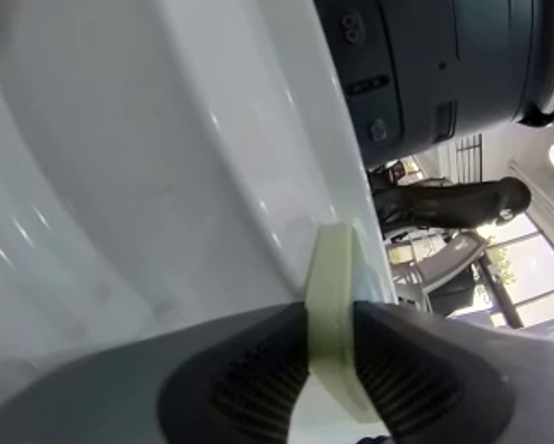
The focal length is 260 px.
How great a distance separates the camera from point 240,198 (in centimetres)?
8.7

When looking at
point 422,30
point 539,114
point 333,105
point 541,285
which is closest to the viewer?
point 333,105

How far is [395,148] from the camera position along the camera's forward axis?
536 millimetres

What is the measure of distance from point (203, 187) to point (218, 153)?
1.2 cm

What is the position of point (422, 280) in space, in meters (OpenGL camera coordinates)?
(0.571, -0.250, -0.934)

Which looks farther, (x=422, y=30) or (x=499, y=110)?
(x=499, y=110)

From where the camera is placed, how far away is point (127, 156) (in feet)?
0.25

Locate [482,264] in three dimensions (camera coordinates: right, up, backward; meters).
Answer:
(4.204, -1.043, -4.394)

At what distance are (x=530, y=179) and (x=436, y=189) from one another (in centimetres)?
612.6

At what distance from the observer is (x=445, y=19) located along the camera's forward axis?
30.1 cm

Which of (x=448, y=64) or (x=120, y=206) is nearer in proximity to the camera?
(x=120, y=206)

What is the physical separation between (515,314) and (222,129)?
5.83 meters

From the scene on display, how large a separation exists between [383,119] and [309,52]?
42.6cm

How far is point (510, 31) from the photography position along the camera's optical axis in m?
0.28

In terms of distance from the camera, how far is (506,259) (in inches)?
167.27

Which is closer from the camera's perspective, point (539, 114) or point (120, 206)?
point (120, 206)

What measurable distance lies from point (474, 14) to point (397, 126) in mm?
271

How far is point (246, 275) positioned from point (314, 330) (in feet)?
0.12

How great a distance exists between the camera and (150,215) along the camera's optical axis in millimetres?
87

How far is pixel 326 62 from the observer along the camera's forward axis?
13.0 centimetres

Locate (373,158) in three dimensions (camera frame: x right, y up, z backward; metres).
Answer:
(0.225, 0.148, -0.567)

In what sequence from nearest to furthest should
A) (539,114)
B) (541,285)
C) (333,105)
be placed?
(333,105) → (539,114) → (541,285)

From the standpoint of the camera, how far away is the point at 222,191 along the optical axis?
0.278 feet
